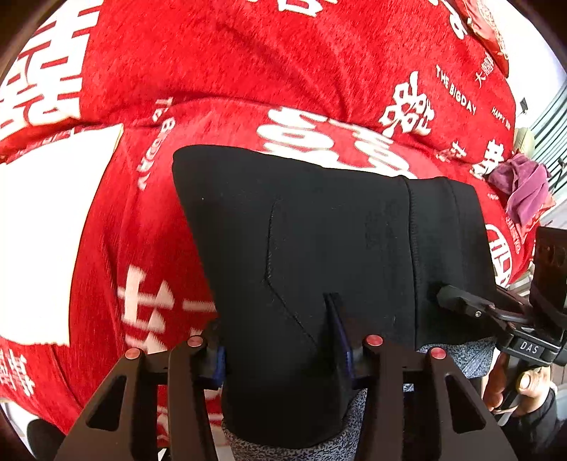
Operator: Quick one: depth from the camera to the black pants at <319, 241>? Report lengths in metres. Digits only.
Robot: 0.132
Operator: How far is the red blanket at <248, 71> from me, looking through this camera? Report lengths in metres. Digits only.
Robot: 0.296
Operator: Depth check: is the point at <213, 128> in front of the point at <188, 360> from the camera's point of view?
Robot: no
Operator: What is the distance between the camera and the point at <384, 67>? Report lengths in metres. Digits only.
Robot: 0.325
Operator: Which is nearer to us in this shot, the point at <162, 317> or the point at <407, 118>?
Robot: point at <162, 317>
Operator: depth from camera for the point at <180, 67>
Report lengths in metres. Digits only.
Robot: 0.253
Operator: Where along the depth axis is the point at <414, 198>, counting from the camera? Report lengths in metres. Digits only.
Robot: 0.173
